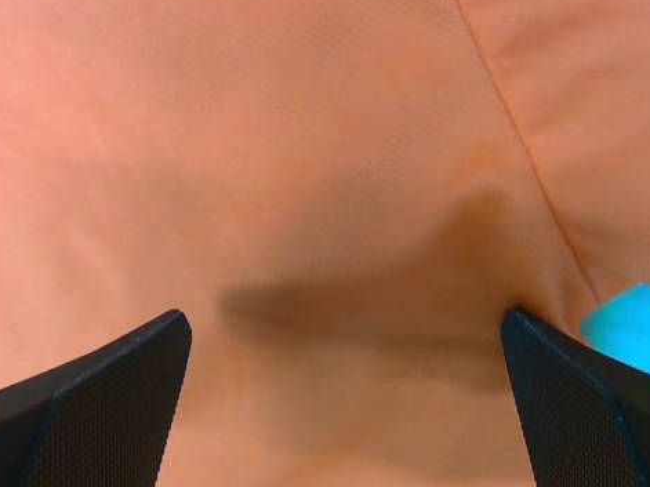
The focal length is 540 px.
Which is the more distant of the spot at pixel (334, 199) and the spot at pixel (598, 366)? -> the spot at pixel (334, 199)
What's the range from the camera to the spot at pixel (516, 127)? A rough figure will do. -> ~133 mm
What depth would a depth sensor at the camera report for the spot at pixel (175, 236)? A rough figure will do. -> ~172 mm
